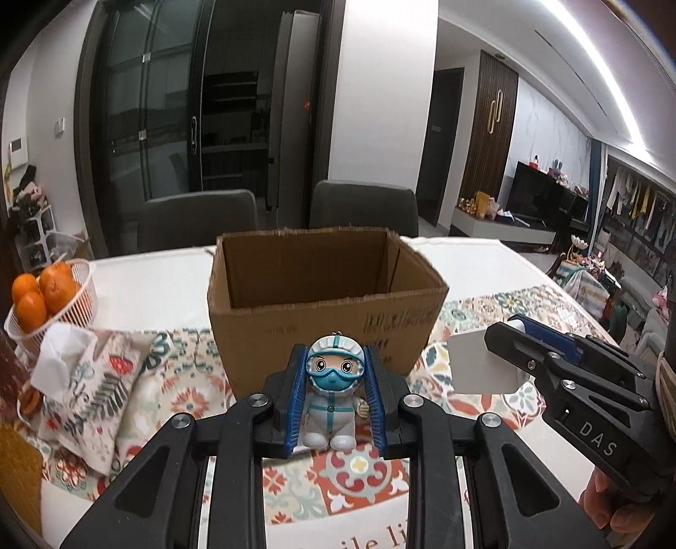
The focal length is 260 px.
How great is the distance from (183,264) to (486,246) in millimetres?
893

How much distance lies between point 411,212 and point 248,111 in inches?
111.74

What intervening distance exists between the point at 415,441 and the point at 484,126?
120.86 inches

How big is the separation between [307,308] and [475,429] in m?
0.159

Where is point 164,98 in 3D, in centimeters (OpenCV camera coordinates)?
(-92.9, -102.7, 89.1)

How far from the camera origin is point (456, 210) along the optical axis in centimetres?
253.4

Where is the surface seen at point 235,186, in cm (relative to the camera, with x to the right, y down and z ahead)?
(-124.1, -126.2, 291.0)

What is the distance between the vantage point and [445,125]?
8.194 ft

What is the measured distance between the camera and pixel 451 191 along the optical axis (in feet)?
8.567

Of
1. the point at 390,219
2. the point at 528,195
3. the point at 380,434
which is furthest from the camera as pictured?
the point at 528,195

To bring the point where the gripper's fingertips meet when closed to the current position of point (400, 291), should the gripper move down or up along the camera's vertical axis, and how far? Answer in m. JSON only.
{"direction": "up", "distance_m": 0.030}

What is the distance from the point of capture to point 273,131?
1328 millimetres

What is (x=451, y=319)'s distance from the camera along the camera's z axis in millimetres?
439

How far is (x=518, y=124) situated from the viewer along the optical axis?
6.762ft

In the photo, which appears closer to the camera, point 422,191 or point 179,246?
point 179,246

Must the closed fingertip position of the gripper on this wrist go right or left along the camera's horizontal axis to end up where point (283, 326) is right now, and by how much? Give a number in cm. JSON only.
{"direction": "left", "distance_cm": 4.2}

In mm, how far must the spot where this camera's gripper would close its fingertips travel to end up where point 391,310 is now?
117

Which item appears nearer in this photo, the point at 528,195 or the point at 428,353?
the point at 428,353

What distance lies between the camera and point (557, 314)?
1.573 feet

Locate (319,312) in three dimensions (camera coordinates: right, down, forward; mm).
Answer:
(-13, 21, 211)

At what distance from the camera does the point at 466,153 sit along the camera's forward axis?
88.27 inches

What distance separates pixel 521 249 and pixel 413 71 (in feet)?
8.565

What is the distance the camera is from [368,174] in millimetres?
1406

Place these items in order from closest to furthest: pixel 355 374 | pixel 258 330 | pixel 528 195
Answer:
pixel 355 374, pixel 258 330, pixel 528 195

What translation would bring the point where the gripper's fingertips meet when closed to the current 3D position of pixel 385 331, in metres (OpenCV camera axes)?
(0.050, 0.009, 0.120)

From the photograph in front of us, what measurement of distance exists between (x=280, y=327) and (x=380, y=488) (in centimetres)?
19.5

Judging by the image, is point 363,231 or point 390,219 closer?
point 363,231
